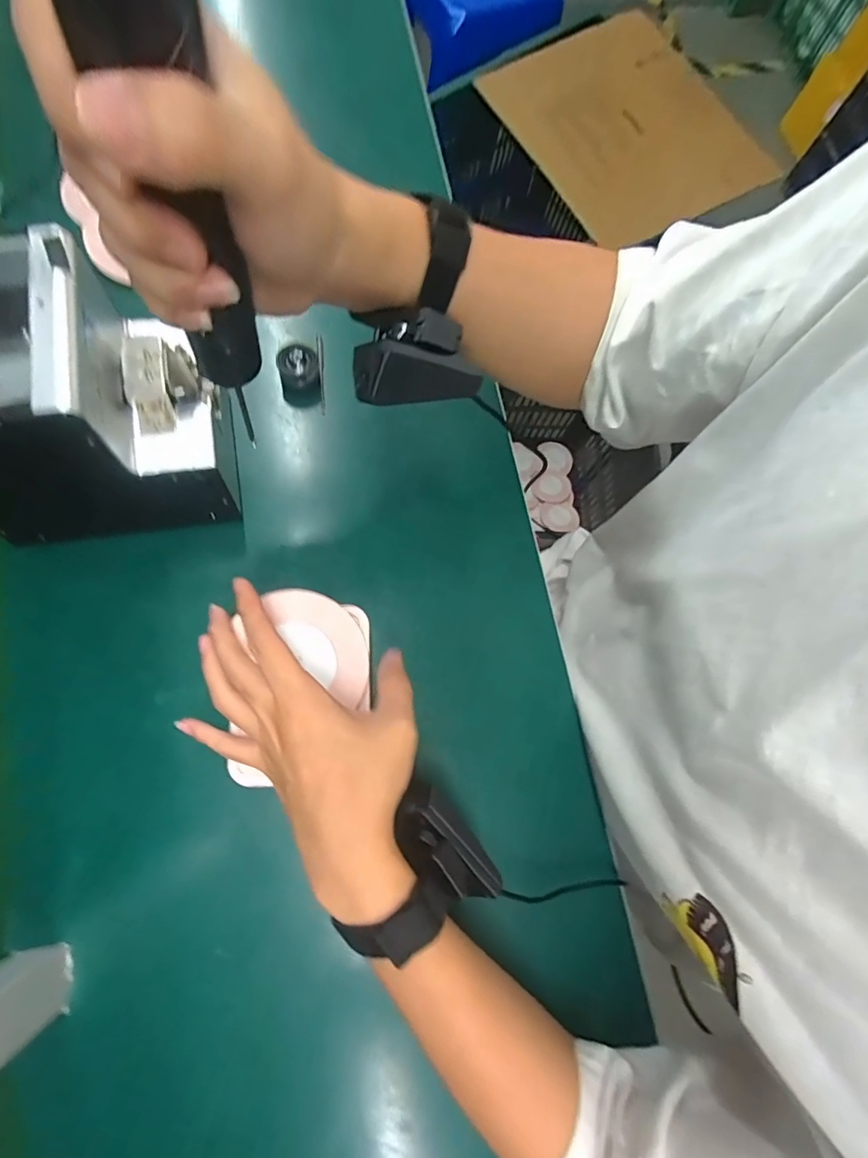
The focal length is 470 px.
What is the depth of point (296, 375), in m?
0.403
